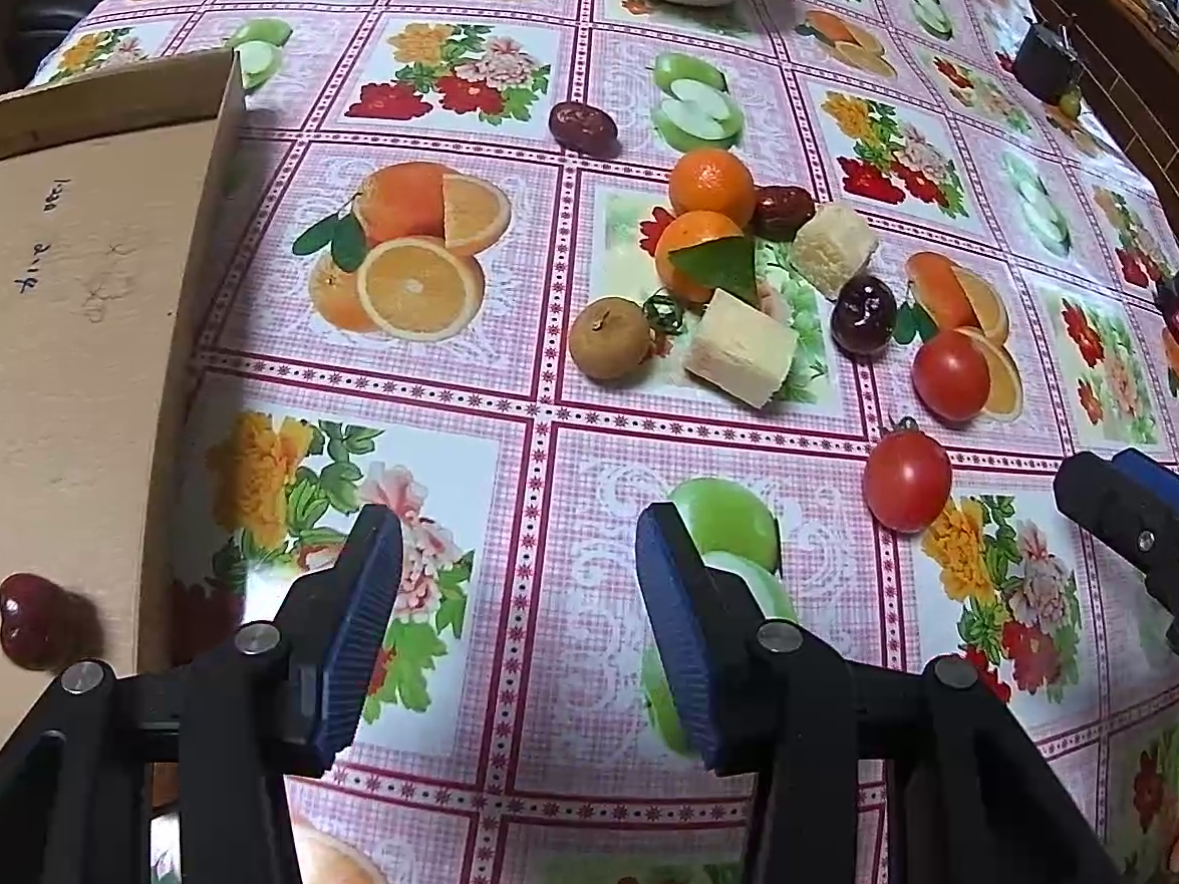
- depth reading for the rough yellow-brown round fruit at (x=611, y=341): 19.4 cm
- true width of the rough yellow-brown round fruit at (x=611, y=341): 2.7 cm
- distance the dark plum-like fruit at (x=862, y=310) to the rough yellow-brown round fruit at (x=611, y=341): 10.1 cm
